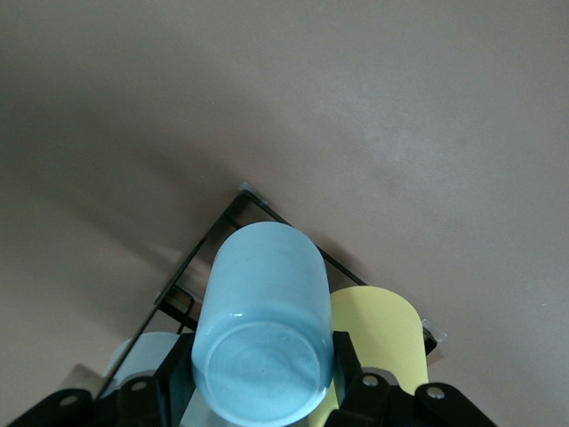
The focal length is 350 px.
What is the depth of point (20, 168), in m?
0.280
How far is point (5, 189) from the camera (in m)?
0.285
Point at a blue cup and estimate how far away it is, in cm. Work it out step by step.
Location: (263, 351)
Edge pixels: (198, 324), (331, 324)
Span in pixels = 331 − 198 = 133 px
True span ≈ 5.3 cm
Depth = focal length × true span ÷ span in pixels = 350 × 5.3 ÷ 133 = 13.9 cm
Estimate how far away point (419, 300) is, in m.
0.318
